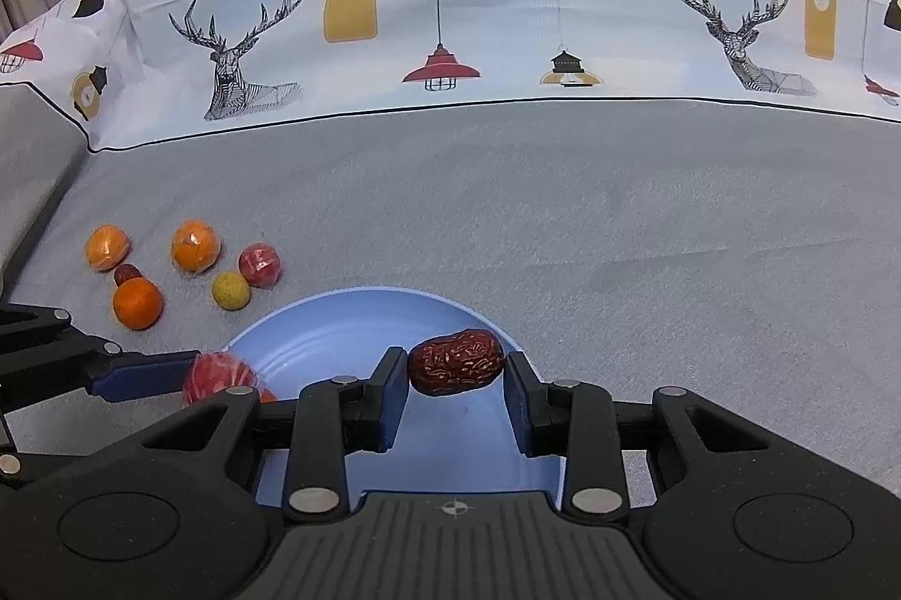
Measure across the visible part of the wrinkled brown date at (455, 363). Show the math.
Real size ≈ 1.8 cm
Edges: (448, 335), (462, 391)
Size in pixels = √((462 − 448)² + (391 − 335)²) = 58 px
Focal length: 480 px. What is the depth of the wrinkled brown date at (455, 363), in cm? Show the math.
Distance from the camera = focal length × real size / size in pixels = 480 × 1.8 / 58 = 14.9 cm
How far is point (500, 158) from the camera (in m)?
0.384
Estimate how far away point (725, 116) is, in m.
0.413
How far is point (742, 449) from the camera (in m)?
0.068
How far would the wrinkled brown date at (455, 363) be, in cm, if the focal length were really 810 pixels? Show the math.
Distance from the camera = focal length × real size / size in pixels = 810 × 1.8 / 58 = 25.1 cm
